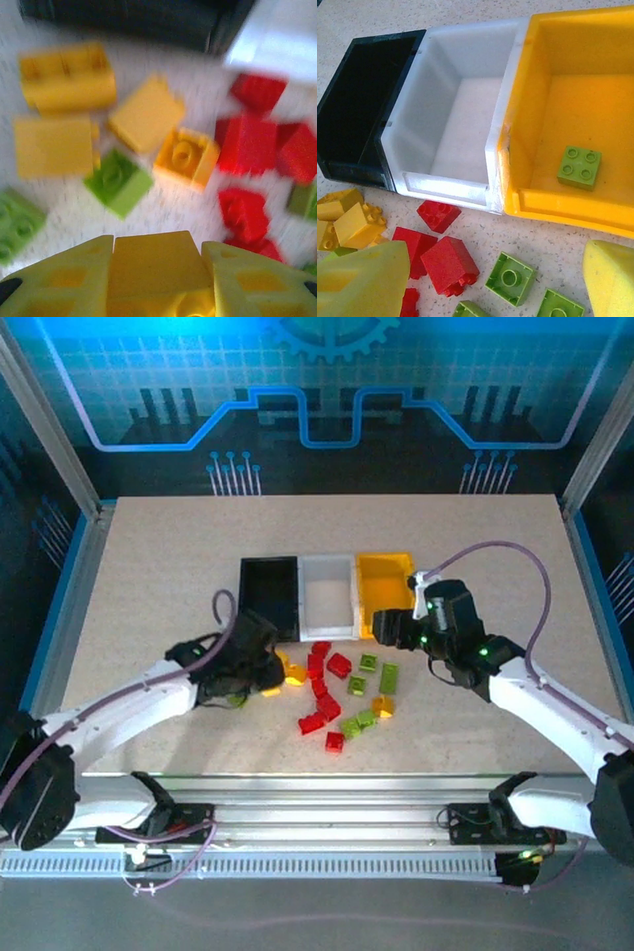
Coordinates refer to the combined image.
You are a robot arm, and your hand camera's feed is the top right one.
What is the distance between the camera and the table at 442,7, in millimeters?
449 mm
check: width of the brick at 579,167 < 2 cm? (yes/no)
no
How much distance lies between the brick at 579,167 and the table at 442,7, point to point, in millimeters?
370 mm
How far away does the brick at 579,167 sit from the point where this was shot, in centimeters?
23.7 cm
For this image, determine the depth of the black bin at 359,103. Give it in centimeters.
35.9 cm
